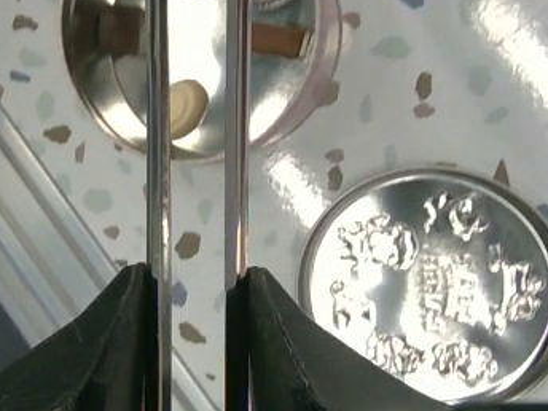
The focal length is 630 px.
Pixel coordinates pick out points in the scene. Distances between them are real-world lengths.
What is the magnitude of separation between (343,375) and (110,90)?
302mm

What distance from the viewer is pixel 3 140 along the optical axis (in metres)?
0.398

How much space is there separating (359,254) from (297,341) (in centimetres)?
25.9

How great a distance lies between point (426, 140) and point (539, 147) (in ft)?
0.176

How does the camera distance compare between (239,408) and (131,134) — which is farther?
(131,134)

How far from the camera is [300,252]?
36.4 cm

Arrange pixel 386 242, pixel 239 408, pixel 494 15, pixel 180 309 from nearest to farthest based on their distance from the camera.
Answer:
pixel 239 408 → pixel 494 15 → pixel 386 242 → pixel 180 309

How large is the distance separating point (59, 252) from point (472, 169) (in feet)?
0.839

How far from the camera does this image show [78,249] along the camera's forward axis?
1.304 feet

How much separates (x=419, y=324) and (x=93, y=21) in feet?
0.806

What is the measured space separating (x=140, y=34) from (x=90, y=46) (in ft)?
0.096

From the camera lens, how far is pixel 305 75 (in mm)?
282

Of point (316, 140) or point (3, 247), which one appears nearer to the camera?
point (316, 140)

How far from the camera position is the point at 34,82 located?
388 millimetres

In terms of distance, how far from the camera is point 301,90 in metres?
0.287

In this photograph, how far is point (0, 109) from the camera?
1.298ft

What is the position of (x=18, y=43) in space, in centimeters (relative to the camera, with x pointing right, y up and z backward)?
(-16.4, 10.4, -38.7)

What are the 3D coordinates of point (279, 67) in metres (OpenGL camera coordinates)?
(0.002, 0.075, -0.344)

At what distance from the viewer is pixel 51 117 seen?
0.389 meters

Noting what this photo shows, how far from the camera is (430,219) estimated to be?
34.2 centimetres

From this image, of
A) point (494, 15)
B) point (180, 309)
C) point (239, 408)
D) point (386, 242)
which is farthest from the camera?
point (180, 309)

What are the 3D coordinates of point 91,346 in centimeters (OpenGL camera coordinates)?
(-2.7, -2.1, -9.1)

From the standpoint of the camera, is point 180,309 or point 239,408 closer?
point 239,408
